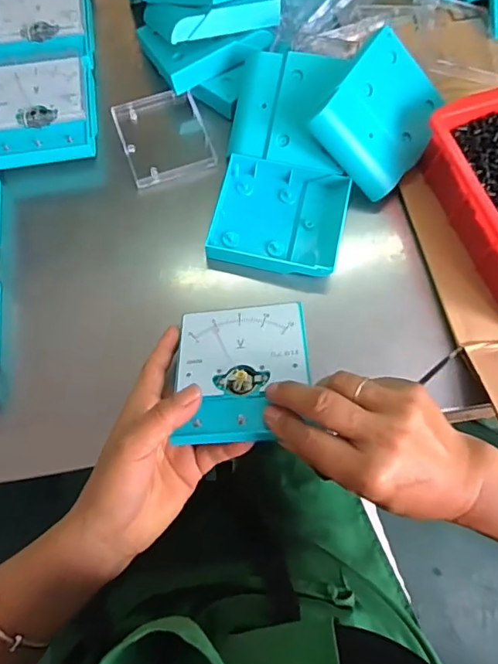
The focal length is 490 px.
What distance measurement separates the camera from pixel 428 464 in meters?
0.290

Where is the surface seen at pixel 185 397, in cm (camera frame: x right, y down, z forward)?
(-4.1, 4.2, 31.1)

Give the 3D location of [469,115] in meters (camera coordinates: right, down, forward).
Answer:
(0.186, -0.185, 0.425)

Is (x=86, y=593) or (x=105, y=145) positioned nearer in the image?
(x=86, y=593)

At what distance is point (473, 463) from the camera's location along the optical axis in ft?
1.017

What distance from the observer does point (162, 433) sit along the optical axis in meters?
0.305

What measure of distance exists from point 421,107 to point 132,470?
1.301 ft

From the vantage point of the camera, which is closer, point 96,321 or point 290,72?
point 290,72

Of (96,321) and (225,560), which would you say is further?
(96,321)

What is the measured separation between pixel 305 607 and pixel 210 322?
0.245m

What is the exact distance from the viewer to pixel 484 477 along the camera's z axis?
306mm

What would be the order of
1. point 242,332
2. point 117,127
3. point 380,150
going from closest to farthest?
point 242,332 → point 380,150 → point 117,127

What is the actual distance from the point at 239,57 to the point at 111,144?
0.154 m

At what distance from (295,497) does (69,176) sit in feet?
1.403

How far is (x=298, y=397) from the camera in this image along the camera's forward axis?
30.5 centimetres

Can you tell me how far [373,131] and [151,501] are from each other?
13.92 inches

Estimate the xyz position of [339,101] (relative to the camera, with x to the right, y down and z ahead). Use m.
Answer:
(0.076, -0.196, 0.416)

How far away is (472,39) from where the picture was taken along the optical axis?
515 mm

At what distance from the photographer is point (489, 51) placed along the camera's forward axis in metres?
0.511

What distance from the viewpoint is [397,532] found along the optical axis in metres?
1.095

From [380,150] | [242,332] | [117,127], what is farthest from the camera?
[117,127]

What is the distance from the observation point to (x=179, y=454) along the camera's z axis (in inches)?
13.65

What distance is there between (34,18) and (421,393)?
1.741 ft
